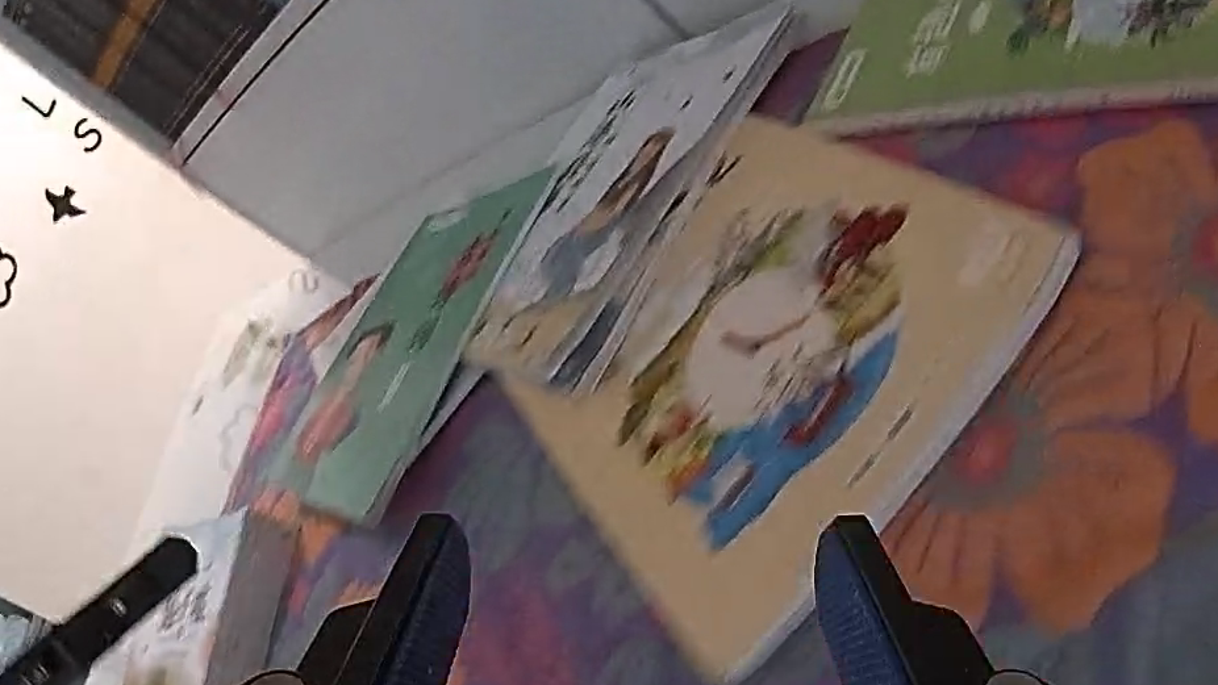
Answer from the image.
Q: In the camera image, which way should you move to go from the green book at column 361, row 430 toward the beige clock book at column 835, row 312, right or left?
A: right
Q: Switching this landscape shot to portrait by rotating it 90 degrees to the right, is the beige clock book at column 835, row 312 above or below the green book at column 361, row 430?
A: below
Q: Which of the beige clock book at column 835, row 312 or the green book at column 361, row 430 survives longer if the picture is cropped upward from its bottom?
A: the beige clock book
Q: If a second camera were placed far out along the first camera's view direction, facing back at it, which object would it see as closer, the beige clock book at column 835, row 312 or the green book at column 361, row 430?
A: the green book
